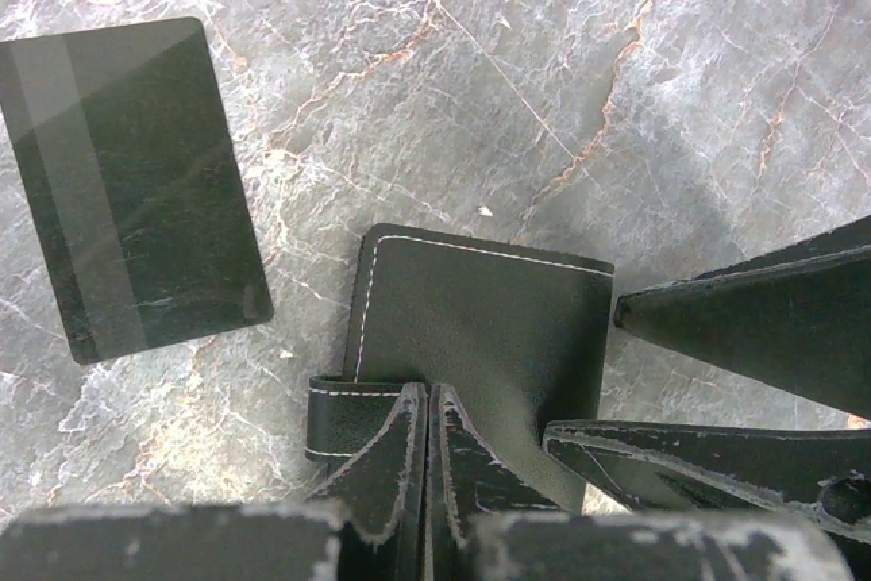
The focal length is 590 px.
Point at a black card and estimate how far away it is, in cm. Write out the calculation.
Pixel: (107, 91)
Edges: (30, 207), (233, 156)
Size in pixels = √((233 − 30)² + (207 − 156)²) = 209 px
Physical size ≈ 5.3 cm
Distance from the camera = focal length × physical size ÷ size in pixels = 590 × 5.3 ÷ 209 = 15.0 cm
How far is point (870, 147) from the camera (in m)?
0.204
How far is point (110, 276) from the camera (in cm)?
15.5
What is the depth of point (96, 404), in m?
0.156
